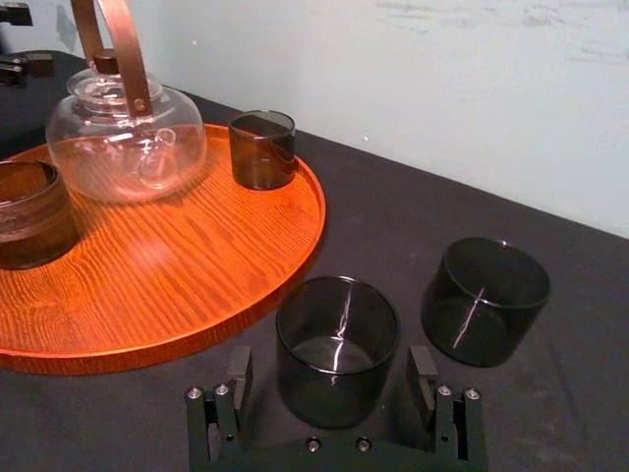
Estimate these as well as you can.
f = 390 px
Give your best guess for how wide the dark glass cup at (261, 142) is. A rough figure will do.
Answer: roughly 60 mm
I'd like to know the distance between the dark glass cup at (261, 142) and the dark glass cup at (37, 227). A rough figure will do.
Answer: roughly 190 mm
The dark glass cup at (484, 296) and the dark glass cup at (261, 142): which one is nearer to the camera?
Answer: the dark glass cup at (484, 296)
